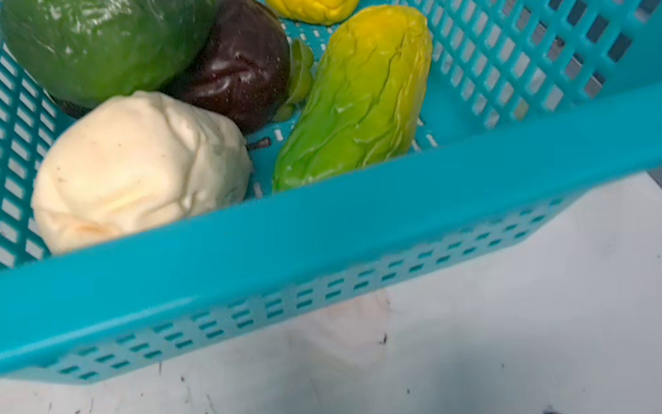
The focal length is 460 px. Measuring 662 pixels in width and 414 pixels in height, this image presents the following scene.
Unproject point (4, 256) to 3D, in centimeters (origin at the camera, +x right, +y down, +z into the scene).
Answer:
(-12.2, 1.7, 16.2)

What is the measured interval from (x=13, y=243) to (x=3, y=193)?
1.9 cm

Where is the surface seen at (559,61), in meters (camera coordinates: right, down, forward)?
(0.086, -0.052, 0.179)

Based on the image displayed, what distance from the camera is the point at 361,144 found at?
0.585 ft

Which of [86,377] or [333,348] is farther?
[333,348]

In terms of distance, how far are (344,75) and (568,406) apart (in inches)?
5.50

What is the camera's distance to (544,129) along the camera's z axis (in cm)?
9.0

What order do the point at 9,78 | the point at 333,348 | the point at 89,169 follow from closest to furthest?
the point at 89,169 < the point at 333,348 < the point at 9,78

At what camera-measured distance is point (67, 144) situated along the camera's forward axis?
14.9 centimetres

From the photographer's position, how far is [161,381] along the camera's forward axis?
17.0cm

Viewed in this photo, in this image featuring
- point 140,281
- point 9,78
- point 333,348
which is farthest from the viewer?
point 9,78

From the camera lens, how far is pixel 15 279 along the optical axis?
73 mm

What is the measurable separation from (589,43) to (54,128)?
0.24 metres

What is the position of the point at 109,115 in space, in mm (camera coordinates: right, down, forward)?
(-78, -30, 152)

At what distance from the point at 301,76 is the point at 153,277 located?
0.16m

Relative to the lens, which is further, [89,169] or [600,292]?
[600,292]

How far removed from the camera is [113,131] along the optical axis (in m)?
0.15

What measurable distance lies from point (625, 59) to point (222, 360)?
172mm

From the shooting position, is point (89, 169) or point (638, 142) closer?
point (638, 142)

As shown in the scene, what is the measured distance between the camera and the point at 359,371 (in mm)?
173

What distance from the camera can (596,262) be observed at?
0.20m

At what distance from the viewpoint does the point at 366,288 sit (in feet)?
0.58
